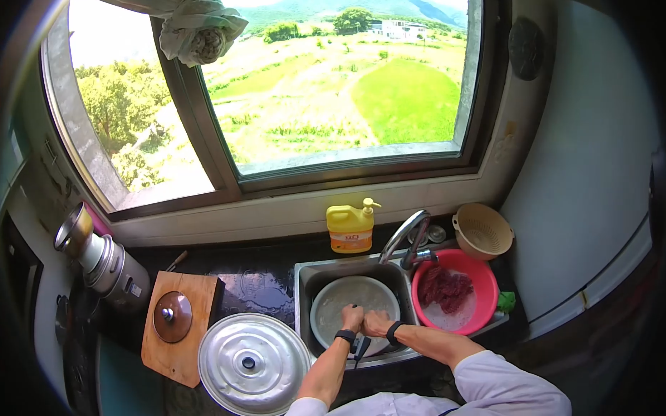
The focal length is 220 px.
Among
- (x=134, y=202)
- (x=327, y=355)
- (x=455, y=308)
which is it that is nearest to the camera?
(x=327, y=355)

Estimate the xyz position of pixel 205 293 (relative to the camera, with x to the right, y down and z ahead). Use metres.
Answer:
(-0.485, 0.327, 0.686)

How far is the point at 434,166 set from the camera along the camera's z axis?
690mm

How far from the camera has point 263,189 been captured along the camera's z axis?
2.280ft

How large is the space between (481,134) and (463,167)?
0.146 metres

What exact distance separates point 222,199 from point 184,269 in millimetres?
423

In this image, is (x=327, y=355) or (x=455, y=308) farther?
(x=455, y=308)

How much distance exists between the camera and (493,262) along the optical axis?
760 mm

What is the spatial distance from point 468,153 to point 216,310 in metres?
1.075

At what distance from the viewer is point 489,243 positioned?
75.3cm

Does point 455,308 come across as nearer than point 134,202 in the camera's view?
Yes

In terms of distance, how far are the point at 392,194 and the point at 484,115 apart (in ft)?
1.427

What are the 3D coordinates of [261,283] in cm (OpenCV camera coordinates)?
(-26.5, 28.2, 75.0)

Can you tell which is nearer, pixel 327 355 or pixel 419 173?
pixel 327 355

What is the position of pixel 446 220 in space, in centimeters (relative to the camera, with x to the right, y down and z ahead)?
(46.4, 5.4, 80.9)

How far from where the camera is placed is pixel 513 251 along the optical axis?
2.230 feet

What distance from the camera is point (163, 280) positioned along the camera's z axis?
705mm

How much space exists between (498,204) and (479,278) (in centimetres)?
31.6

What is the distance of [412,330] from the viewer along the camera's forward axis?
433 millimetres

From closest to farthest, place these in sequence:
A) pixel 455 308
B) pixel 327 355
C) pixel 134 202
1. pixel 327 355
2. pixel 455 308
3. pixel 134 202

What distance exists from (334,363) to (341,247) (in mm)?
428

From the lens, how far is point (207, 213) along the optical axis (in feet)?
2.309

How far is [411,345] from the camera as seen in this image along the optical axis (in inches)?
15.96
